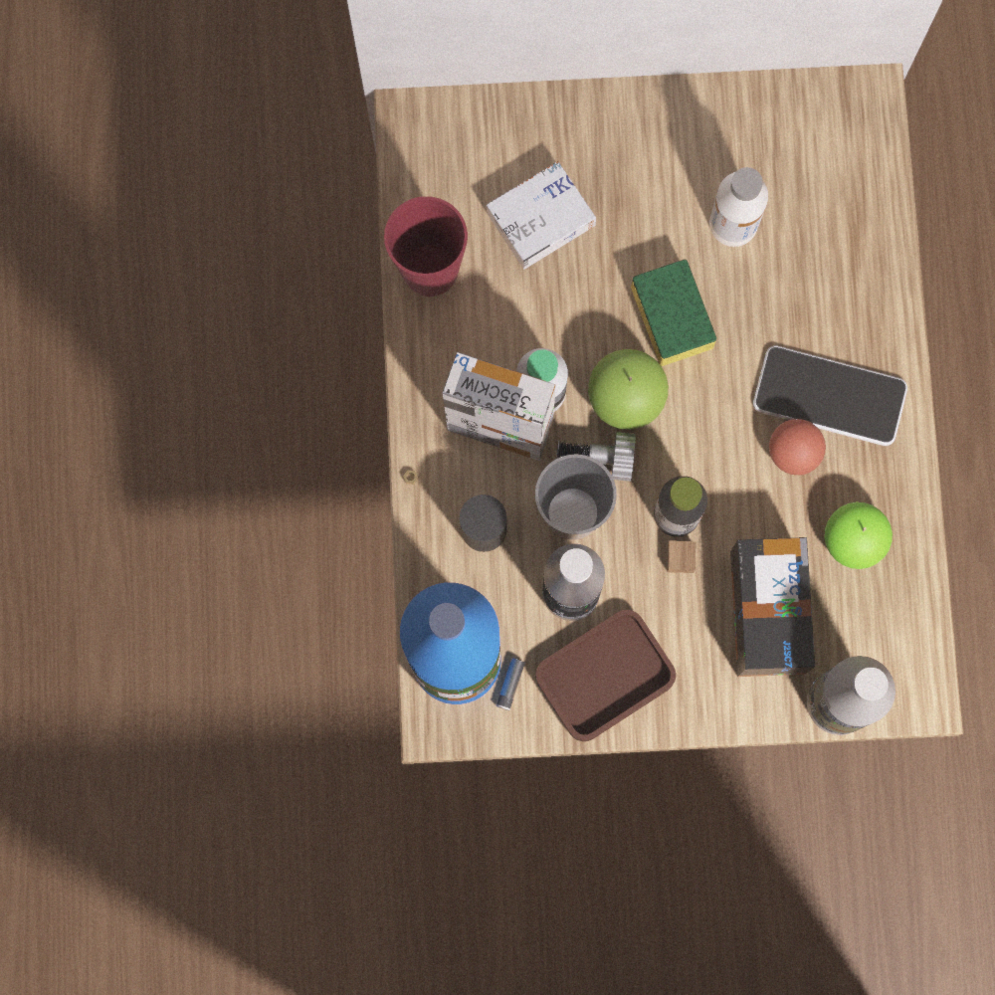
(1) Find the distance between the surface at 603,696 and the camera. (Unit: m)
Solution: Approximately 2.08 m.
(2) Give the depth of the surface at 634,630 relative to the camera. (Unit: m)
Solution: Maybe 2.09 m.
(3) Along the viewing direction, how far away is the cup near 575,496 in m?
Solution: It's roughly 2.11 m from the lens.
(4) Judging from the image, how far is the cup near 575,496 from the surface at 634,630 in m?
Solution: Roughly 0.15 m.
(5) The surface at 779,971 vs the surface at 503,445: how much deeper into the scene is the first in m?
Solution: My estimate is 0.52 m.
